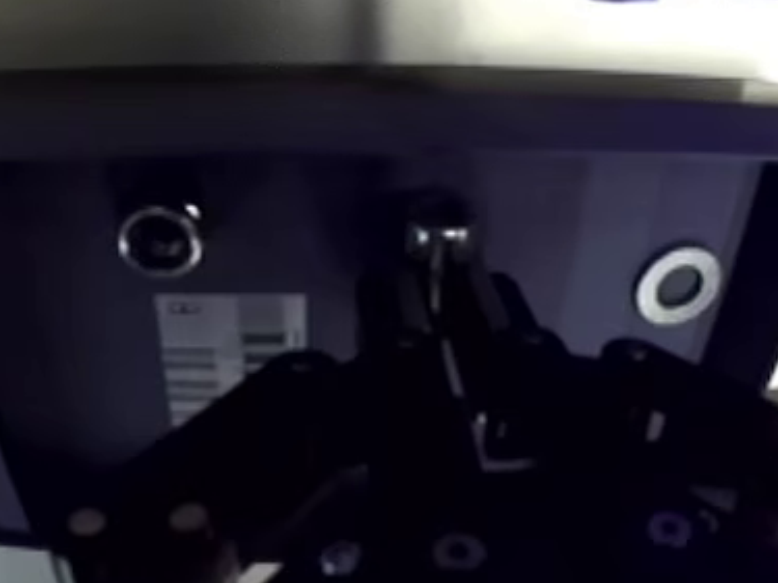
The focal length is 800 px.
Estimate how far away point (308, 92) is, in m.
0.163
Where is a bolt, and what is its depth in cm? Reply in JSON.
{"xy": [438, 231], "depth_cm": 16.4}
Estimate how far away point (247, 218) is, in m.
0.176
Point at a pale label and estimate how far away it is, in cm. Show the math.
Pixel: (235, 339)
Edges: (160, 360), (303, 345)
Apparent size = √((303 - 160)² + (360 - 345)²) = 144 px
Actual size ≈ 3.6 cm
Distance from the camera = focal length · actual size / apparent size = 800 · 3.6 / 144 = 20.0 cm
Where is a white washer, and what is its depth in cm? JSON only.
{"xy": [679, 287], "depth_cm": 18.4}
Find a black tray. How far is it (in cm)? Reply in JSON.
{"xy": [330, 142], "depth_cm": 14.0}
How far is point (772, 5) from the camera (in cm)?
15.4
